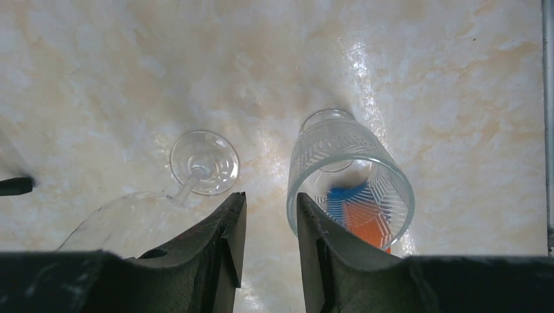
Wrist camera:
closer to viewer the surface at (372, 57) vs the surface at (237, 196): the surface at (237, 196)
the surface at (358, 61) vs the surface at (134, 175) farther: the surface at (134, 175)
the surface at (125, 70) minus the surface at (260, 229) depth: -0.057 m
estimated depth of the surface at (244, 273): 0.330 m
